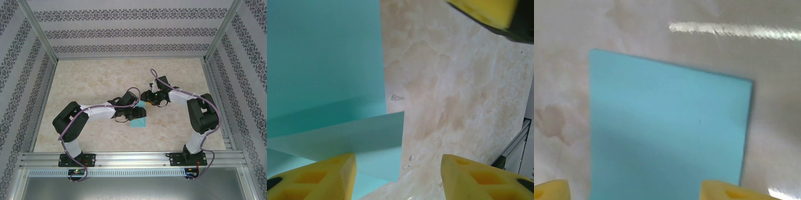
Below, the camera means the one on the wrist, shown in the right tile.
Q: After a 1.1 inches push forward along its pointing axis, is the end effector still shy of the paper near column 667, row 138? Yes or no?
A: yes
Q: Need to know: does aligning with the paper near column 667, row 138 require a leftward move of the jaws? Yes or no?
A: no
